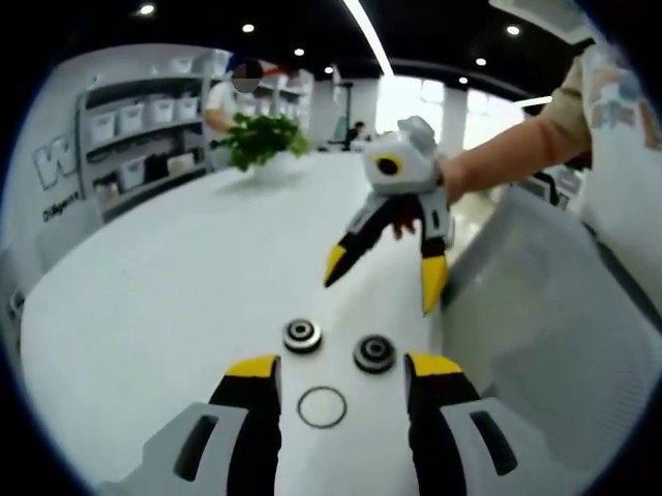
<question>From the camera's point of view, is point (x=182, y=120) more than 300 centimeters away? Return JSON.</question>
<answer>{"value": false}</answer>
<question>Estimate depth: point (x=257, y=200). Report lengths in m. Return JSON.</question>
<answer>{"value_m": 0.62}</answer>
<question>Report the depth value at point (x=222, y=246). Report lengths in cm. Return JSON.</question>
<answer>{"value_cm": 40}</answer>
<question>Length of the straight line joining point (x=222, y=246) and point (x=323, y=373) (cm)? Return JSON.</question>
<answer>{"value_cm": 33}</answer>
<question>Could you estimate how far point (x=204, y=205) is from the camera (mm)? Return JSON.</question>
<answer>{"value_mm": 615}</answer>
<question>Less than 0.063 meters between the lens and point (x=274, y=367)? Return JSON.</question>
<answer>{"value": false}</answer>
